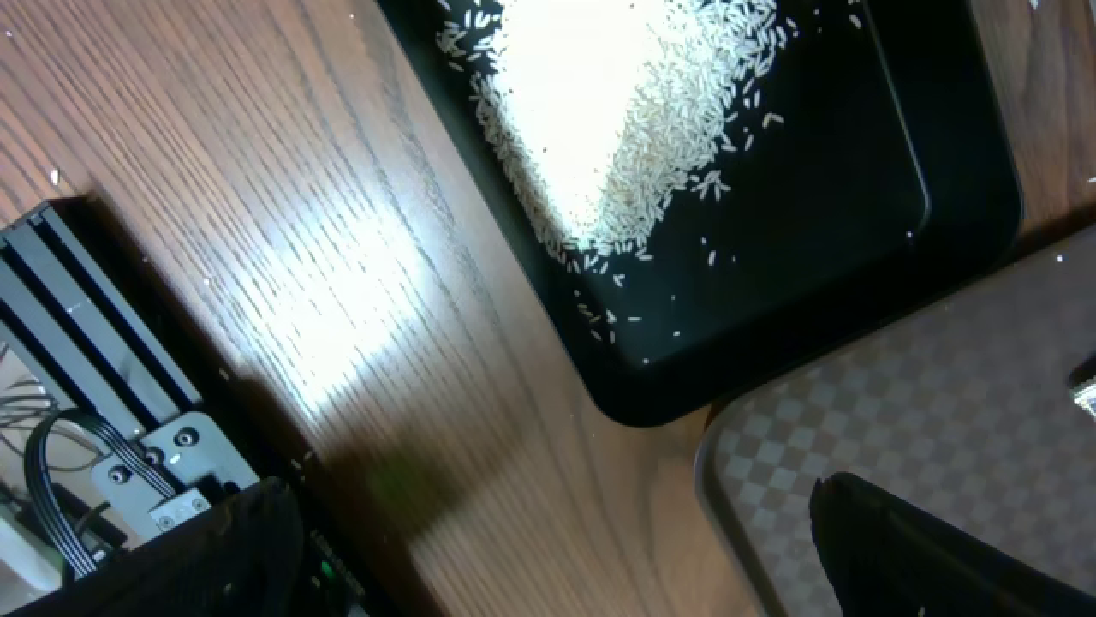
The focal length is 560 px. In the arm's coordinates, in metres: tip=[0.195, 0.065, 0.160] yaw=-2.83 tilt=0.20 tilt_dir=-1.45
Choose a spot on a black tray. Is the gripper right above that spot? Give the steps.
Black tray: pixel (869, 215)
Where the gripper would land: (537, 299)
Error right in the image ≈ 0.151 m
Error up in the image ≈ 0.036 m
Image right, in the arm's axes = (cos(yaw), sin(yaw)) = (cos(-2.83), sin(-2.83)) = (-0.952, -0.307)
Image up, in the arm's axes = (-sin(yaw), cos(yaw)) = (0.307, -0.952)
Move = error right · image right + error up · image up = 0.151 · (-0.952, -0.307) + 0.036 · (0.307, -0.952) = (-0.133, -0.081) m
Target = tip + move = (0.195, 0.065) + (-0.133, -0.081) = (0.062, -0.016) m
Length of the move = √((-0.133)² + (-0.081)²) = 0.156 m
Lined up (within 0.02 m)? 0.156 ≥ 0.02, so no
